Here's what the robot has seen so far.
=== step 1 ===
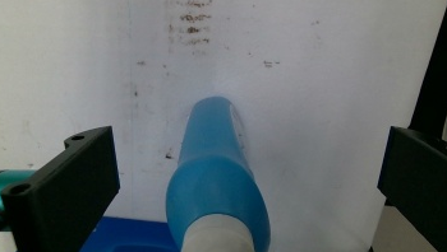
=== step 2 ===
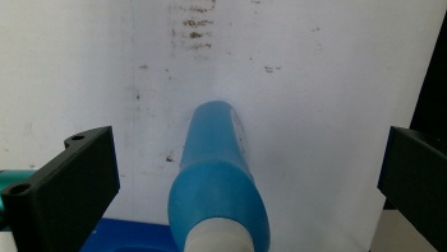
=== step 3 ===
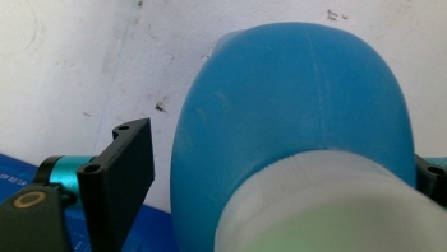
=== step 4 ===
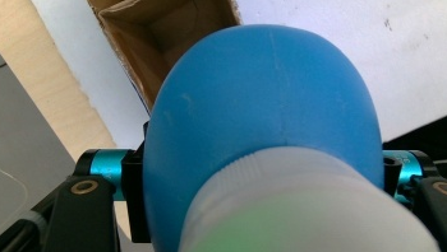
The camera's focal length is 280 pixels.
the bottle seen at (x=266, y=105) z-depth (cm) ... 8
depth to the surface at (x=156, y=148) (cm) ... 9
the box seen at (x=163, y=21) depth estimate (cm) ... 37
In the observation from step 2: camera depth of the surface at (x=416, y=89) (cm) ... 29
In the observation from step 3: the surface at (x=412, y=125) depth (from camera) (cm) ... 22
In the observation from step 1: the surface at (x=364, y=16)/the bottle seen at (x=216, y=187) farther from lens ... surface at (x=364, y=16)
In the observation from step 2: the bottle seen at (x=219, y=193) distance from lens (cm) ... 13
